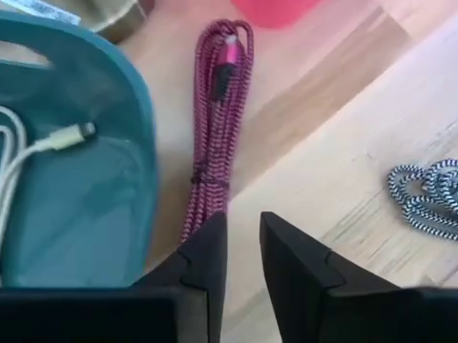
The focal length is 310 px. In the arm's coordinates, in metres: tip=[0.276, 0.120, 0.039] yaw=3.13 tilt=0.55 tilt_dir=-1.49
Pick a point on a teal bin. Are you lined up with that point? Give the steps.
Teal bin: pixel (53, 191)
Spot straight below the gripper: (242, 231)
Offset right in the picture ≈ -0.100 m
Offset up in the picture ≈ 0.021 m
Picture right, in the arm's axes = (cos(yaw), sin(yaw)) = (cos(3.13), sin(3.13)) = (-1.000, 0.012)
Picture up, in the arm's axes = (-sin(yaw), cos(yaw)) = (-0.012, -1.000)
Move = offset right × picture right + offset up × picture up = -0.100 × (-1.000, 0.012) + 0.021 × (-0.012, -1.000) = (0.100, -0.022) m
New position = tip + move = (0.276, 0.120) + (0.100, -0.022) = (0.376, 0.098) m
Length of the move = √(0.100² + (-0.022)²) = 0.102 m
Lined up (within 0.02 m)? 0.102 ≥ 0.02, so no
